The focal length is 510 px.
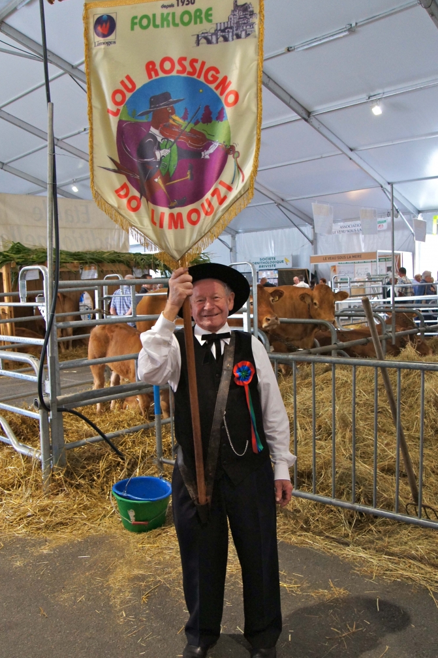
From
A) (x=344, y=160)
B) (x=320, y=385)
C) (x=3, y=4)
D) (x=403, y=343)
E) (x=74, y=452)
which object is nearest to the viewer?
(x=74, y=452)

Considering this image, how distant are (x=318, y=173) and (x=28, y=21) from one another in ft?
35.2

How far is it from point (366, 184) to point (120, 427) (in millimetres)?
16531

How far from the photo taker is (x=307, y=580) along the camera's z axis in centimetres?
285

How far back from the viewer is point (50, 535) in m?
3.48

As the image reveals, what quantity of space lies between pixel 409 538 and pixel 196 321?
2058 mm

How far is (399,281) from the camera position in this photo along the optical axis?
14.0 metres

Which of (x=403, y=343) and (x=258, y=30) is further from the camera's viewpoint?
(x=403, y=343)

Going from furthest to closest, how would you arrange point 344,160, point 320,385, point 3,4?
point 344,160 → point 3,4 → point 320,385

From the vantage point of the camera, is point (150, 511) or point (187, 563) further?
point (150, 511)

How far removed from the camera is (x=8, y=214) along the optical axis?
11831mm

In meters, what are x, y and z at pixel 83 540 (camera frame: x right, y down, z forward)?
(-0.90, 1.41, 3.40)

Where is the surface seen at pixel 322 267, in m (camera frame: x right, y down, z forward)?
(4.79, -2.87, 23.91)

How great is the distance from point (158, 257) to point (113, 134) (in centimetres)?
58

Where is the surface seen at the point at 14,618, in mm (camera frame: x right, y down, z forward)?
(-1044, 1481, 2610)

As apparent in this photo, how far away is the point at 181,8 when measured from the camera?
7.20ft

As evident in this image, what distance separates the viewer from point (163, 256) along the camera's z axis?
2.19 m

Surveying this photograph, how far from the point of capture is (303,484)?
3.88 metres

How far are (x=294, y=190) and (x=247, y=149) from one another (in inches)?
763

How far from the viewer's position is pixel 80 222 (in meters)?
12.6

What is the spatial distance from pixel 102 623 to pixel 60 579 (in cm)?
54

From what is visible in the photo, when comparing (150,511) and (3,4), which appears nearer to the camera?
(150,511)

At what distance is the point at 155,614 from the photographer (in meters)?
2.61
